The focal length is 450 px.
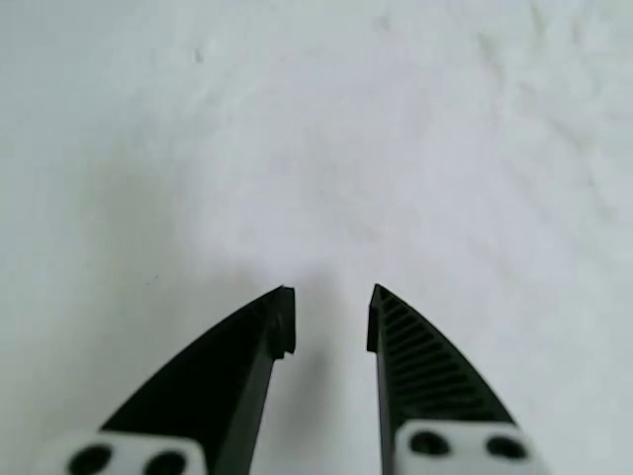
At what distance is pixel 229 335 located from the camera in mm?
109

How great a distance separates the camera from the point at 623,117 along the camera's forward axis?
0.149 meters

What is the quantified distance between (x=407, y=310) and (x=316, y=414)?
0.172ft

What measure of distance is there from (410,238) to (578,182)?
57 mm

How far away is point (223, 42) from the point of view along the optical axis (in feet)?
0.584

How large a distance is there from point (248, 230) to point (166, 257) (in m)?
0.032

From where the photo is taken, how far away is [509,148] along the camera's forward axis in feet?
0.502

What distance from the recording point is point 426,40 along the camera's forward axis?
0.542ft

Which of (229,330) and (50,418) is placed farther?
(50,418)

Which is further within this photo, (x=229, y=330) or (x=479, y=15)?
(x=479, y=15)

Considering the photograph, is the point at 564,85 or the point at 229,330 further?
the point at 564,85

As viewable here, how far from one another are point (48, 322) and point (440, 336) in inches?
5.47

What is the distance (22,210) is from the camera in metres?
0.176

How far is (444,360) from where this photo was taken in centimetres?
9.7

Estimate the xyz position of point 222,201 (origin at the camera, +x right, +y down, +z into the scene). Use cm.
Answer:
(-3.1, -1.1, 16.5)

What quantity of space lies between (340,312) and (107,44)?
145mm

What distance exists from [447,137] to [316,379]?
0.094 meters

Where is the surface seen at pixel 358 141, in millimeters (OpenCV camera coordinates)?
(19, -33, 162)

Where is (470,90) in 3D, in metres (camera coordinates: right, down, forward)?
(0.058, -0.050, 0.159)

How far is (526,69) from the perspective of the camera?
6.20 inches

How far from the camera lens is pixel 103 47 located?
186mm
